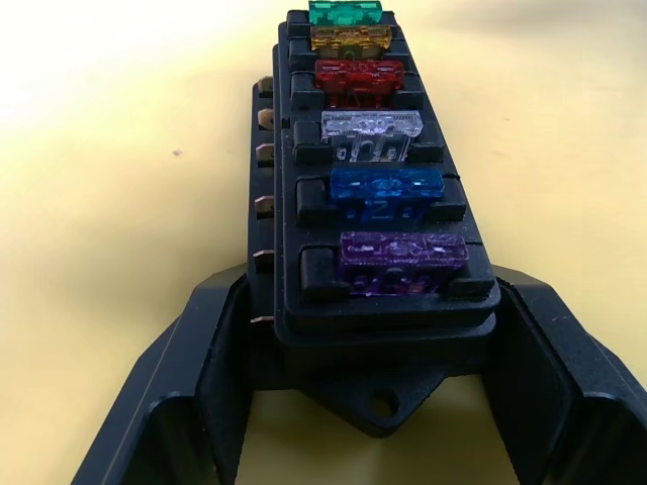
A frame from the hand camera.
Question: If the image is covered over from the top downward, is the green fuse near (340, 14) hidden before the blue fuse near (376, 194)? Return JSON.
Answer: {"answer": "yes"}

Question: Would a stick that only spans the distance from the camera to the green fuse near (340, 14) be long enough to touch the blue fuse near (376, 194) from the camera? Return JSON.
Answer: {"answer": "yes"}

